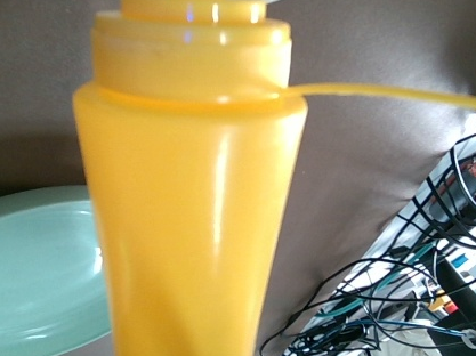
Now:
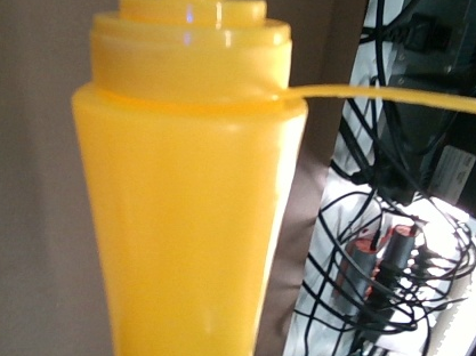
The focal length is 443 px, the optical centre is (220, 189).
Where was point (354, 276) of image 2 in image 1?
[456, 192]
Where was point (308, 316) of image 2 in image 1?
[406, 220]
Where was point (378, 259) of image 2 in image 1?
out of view
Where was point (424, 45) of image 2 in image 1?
out of view
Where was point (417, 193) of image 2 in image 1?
out of view
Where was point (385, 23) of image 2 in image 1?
out of view
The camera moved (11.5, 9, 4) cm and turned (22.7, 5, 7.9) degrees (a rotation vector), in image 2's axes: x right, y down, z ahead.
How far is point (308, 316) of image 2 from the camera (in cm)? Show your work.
Match in image 1: (406, 220)
Lens distortion: small
Corrected for the turn = (406, 220) rotated by (-22.7, -5, -7.9) degrees = (393, 380)
Parallax in x = 393 - 308 = 85 px
Pixels from centre = 393 - 220 = 173 px
Depth = (focal length · move right - pixels from centre · move ahead) / parallax = (443 · 11.5 - 173 · 4) / 85 = (5094.5 - 692) / 85 = 4402.5 / 85 = 51.8 cm
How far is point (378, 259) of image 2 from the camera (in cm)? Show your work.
Match in image 1: out of view, so can't triangulate
Depth ≈ 52.2 cm
